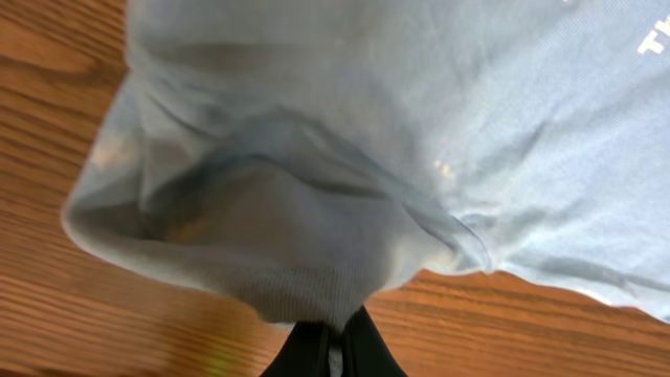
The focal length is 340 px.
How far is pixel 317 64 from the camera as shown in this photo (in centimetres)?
12.3

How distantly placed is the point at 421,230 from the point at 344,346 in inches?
3.60

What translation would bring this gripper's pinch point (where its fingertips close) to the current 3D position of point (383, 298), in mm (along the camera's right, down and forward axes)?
(26, 24, 84)

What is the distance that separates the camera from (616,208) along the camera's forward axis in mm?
158

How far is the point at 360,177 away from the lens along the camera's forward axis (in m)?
0.144

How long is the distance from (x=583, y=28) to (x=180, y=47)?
0.143 m

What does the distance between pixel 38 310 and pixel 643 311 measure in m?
0.328

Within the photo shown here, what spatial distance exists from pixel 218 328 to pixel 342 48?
0.512 feet

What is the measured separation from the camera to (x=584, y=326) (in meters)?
0.194

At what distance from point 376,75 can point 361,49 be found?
0.035 feet

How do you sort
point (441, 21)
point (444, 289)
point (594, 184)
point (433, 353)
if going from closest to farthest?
point (441, 21) → point (594, 184) → point (444, 289) → point (433, 353)

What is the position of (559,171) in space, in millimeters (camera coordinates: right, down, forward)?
(96, -8, 146)

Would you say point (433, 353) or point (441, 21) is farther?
point (433, 353)

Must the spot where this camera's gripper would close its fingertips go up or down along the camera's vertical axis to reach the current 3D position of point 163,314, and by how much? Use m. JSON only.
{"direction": "down", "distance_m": 0.032}

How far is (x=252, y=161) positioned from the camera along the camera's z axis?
0.139 meters

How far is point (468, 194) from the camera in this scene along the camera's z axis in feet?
0.491

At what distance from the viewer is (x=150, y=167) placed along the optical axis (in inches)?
5.36

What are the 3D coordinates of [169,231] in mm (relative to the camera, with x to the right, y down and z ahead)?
(-74, 19, 149)

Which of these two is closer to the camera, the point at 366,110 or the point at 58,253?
the point at 366,110

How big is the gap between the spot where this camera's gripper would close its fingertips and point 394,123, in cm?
7.6

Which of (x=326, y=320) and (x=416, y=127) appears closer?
(x=326, y=320)

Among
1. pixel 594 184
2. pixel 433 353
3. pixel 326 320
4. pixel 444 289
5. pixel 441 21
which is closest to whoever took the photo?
pixel 326 320

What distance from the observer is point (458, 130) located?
0.448ft

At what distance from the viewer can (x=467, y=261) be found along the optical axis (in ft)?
0.539

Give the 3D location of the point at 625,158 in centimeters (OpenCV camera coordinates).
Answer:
(12.5, -1.3, 14.6)

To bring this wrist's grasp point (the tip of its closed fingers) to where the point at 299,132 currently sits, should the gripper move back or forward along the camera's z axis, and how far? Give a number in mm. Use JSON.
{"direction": "forward", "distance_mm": 40}

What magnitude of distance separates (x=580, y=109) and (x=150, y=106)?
0.548ft
